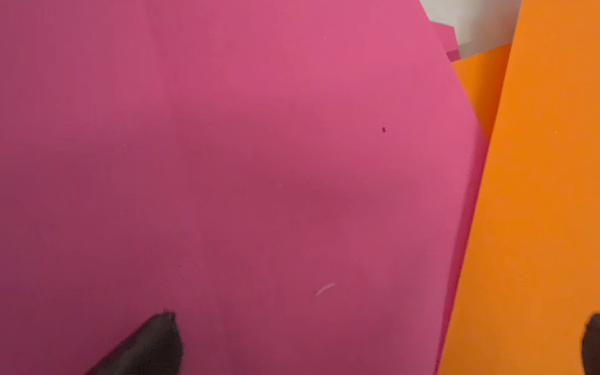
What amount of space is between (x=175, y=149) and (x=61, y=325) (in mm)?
43

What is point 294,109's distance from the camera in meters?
0.14

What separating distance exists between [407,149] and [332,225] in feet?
0.13

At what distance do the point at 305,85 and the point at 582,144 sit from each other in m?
0.12

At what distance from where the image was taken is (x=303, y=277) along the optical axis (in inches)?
4.84

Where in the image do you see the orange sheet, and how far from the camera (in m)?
[594,194], 0.145 m

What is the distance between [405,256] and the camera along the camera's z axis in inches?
5.25

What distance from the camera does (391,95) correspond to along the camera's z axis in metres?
0.15

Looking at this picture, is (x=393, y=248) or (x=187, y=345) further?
(x=393, y=248)

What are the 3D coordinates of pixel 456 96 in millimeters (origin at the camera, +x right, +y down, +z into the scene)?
(64, -34, 156)

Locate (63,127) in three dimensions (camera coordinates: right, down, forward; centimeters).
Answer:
(-5.7, -1.5, 11.5)

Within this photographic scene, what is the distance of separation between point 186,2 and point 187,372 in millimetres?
97

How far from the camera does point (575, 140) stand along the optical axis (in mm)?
150

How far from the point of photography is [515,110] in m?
0.15

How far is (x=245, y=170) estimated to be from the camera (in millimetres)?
125

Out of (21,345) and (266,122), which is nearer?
(21,345)

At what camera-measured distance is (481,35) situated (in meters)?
0.18

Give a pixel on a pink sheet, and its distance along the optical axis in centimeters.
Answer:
[119,98], 12.0 centimeters

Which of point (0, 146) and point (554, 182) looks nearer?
point (0, 146)
